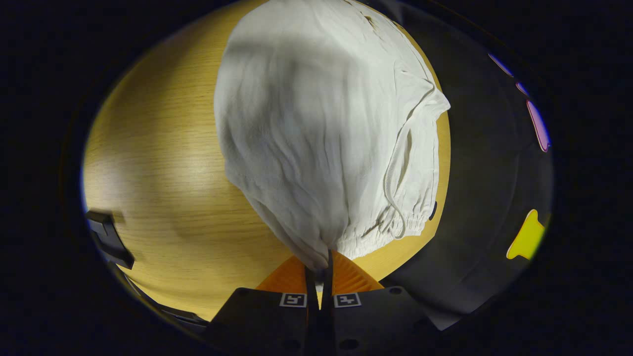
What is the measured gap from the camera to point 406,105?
176mm

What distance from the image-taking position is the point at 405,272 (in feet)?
1.41

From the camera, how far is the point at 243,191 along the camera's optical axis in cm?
10.6

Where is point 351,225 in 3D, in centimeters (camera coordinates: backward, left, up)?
(-16.1, -3.6, -5.2)

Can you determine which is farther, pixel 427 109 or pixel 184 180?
pixel 427 109

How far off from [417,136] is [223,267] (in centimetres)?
30.5

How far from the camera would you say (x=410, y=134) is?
188 mm

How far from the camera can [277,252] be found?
0.423 ft

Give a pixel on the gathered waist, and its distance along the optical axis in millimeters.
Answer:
(376, 227), 181 millimeters

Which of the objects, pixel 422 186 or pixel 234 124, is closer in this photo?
pixel 234 124

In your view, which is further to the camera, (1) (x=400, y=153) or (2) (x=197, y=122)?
(1) (x=400, y=153)

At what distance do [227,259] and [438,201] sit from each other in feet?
1.47

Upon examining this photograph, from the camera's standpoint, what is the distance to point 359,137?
14.4cm

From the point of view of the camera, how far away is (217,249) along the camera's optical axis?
0.331 feet

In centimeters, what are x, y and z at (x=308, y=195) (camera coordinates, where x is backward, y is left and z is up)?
(-12.8, 0.7, -1.2)

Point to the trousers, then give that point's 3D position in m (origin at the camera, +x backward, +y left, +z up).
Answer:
(316,138), at (-0.125, 0.000, 0.041)

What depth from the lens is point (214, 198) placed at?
0.10 metres

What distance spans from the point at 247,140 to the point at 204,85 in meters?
0.07

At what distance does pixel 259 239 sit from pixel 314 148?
0.10 metres
